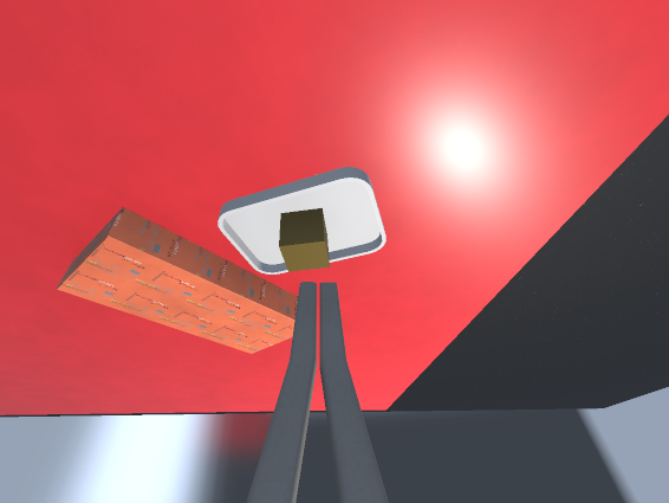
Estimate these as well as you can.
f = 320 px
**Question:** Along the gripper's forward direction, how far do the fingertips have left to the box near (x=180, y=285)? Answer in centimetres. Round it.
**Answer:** 10

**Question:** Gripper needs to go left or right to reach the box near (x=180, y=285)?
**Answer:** left

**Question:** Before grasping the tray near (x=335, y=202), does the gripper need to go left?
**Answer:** No.

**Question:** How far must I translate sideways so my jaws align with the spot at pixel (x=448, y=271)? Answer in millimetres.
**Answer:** 148 to the right

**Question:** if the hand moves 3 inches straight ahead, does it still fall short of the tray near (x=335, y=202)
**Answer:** Yes.

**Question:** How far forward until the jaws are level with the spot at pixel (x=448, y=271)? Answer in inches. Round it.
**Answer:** 6

